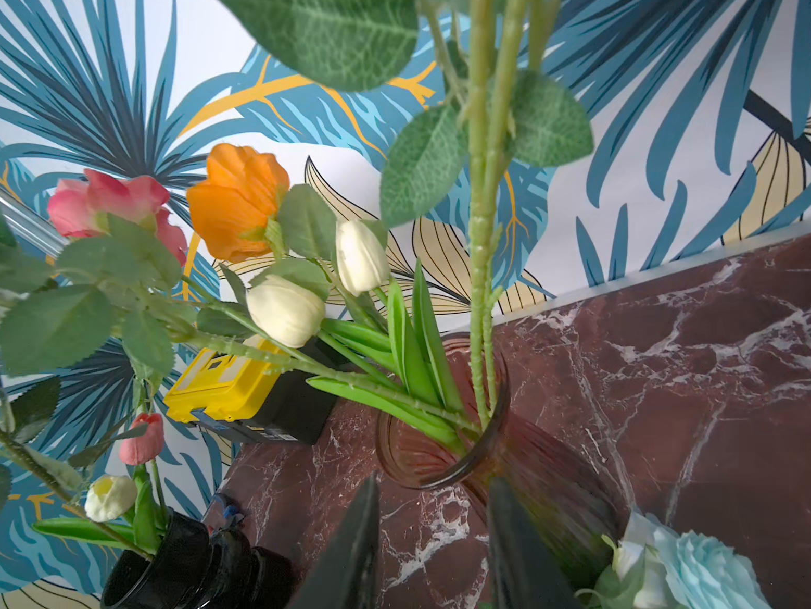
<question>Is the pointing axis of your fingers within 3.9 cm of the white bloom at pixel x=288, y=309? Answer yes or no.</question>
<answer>no</answer>
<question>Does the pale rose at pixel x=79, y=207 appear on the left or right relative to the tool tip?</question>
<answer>left</answer>
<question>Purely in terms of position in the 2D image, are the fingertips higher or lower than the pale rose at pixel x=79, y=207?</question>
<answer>lower</answer>
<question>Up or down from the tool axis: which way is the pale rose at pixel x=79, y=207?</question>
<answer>up</answer>
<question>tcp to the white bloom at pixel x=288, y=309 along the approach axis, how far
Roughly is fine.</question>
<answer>about 12 cm</answer>
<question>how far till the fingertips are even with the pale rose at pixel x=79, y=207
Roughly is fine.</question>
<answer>about 18 cm</answer>
